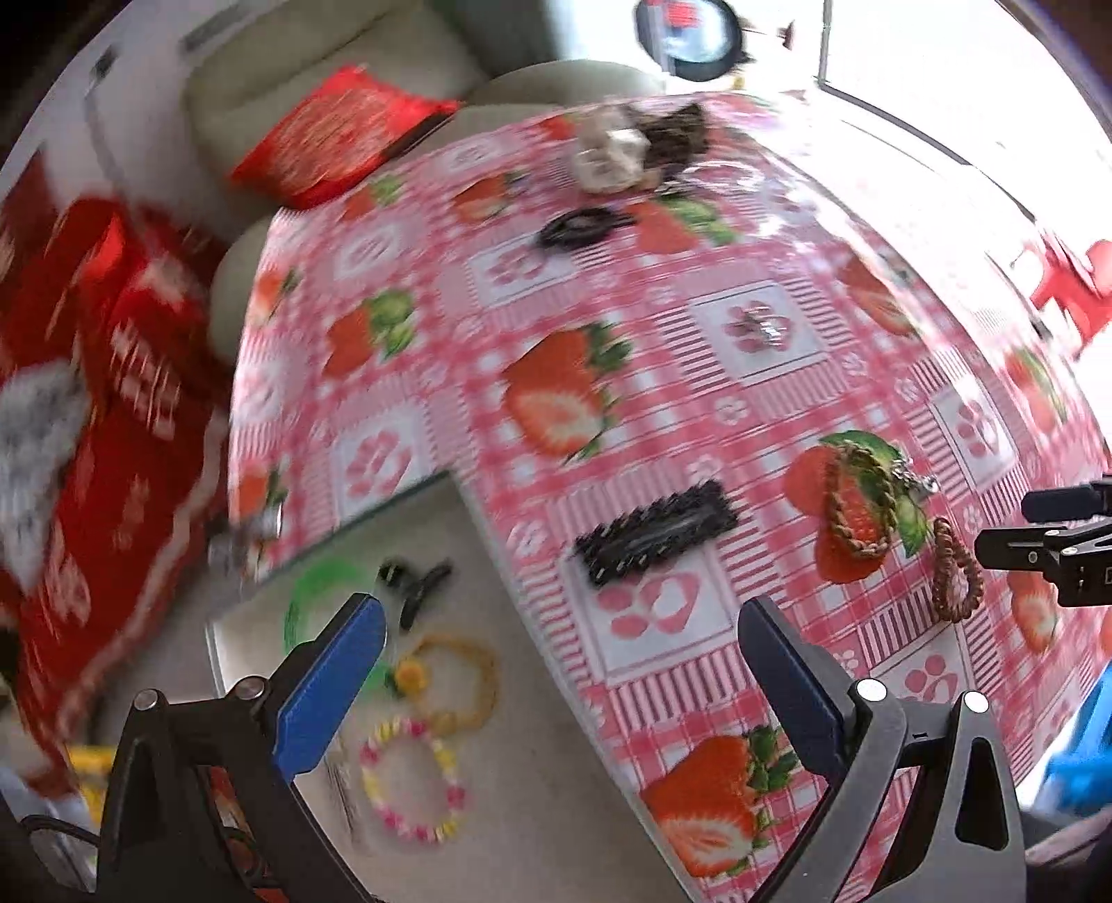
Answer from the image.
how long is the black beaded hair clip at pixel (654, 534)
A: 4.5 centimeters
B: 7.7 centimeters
B
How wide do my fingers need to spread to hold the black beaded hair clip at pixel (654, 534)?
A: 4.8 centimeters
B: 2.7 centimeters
B
